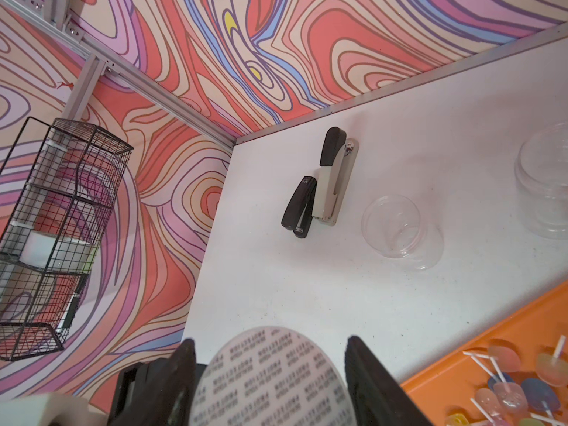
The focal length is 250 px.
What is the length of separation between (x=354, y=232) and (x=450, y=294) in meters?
0.146

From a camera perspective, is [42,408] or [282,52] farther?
[282,52]

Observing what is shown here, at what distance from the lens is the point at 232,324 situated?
52.1 centimetres

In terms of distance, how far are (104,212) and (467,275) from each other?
0.615 meters

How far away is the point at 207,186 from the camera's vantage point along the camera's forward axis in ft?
2.468

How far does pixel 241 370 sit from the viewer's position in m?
0.080

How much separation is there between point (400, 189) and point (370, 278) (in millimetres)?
133

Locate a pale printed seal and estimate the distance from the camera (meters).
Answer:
(268,379), 0.078 meters

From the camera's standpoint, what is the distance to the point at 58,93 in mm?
501

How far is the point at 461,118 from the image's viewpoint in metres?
0.356

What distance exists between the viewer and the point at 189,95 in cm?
64.0

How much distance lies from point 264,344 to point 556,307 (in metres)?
0.309

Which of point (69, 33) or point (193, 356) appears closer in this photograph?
point (193, 356)

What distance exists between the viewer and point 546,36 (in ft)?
1.084

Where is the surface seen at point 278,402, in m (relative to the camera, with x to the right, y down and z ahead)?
(-0.002, 0.052, 0.074)

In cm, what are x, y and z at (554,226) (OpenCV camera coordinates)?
(26.6, 1.2, 25.8)

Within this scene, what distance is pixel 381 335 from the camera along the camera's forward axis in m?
0.334

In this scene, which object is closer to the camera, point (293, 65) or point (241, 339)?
point (241, 339)
